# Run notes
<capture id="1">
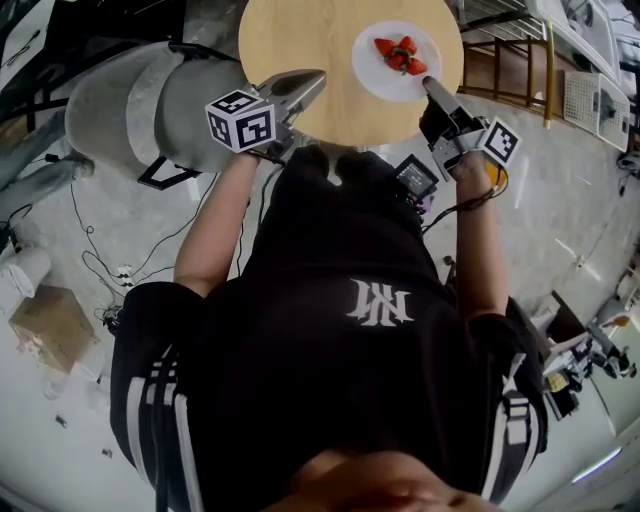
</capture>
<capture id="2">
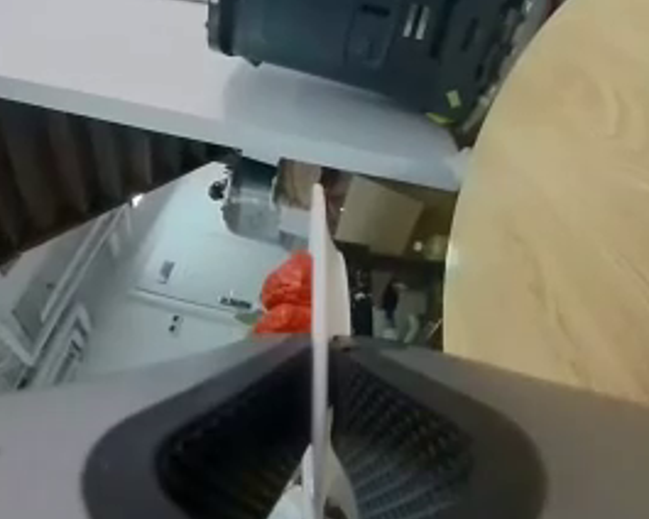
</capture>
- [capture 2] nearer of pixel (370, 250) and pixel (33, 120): pixel (370, 250)
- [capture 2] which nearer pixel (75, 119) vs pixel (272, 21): pixel (272, 21)
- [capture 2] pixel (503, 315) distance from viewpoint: 0.41 m
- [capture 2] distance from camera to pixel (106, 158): 2.17 m
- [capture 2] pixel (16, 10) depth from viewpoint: 1.23 m
